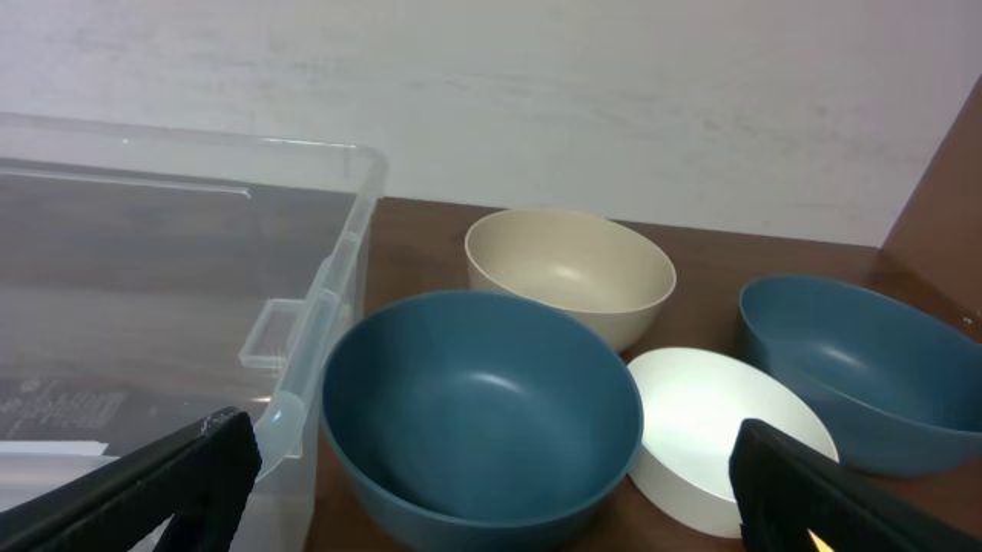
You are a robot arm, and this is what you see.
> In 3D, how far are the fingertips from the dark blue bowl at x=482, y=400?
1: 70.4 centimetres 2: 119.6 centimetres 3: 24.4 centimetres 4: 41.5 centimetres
3: 24.4 centimetres
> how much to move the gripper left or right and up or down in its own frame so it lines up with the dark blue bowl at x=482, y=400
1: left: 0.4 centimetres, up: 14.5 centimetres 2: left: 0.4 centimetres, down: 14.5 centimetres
2: left: 0.4 centimetres, down: 14.5 centimetres
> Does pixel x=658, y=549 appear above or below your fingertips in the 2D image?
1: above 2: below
2: below
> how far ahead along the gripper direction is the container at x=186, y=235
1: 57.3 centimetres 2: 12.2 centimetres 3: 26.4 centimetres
3: 26.4 centimetres
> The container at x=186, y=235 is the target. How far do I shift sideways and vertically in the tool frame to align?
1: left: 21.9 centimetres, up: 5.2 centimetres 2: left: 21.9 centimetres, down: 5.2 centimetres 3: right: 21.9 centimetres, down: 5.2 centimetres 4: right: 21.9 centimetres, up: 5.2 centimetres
2: left: 21.9 centimetres, down: 5.2 centimetres
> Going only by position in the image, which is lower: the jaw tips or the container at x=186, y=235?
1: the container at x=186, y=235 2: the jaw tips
2: the jaw tips
